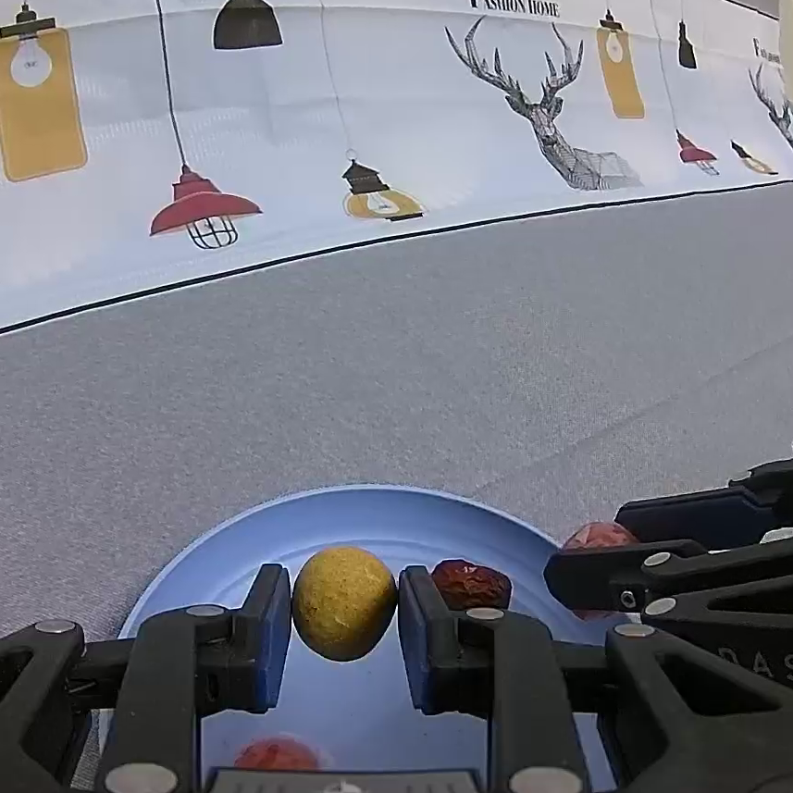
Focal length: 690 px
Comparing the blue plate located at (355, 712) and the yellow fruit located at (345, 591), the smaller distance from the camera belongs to the yellow fruit.
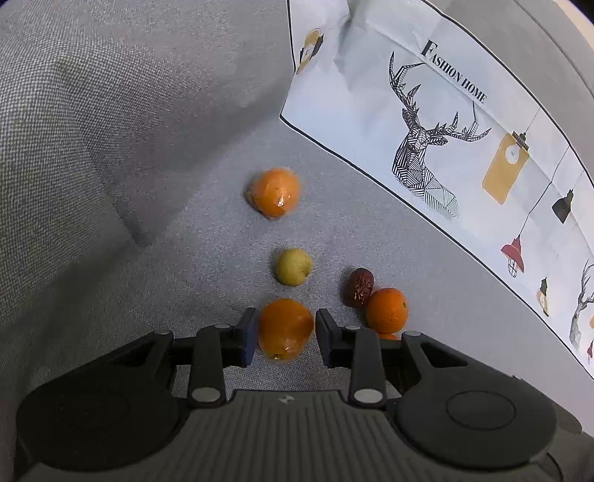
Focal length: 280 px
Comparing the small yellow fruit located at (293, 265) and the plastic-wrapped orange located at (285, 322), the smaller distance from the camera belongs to the plastic-wrapped orange.
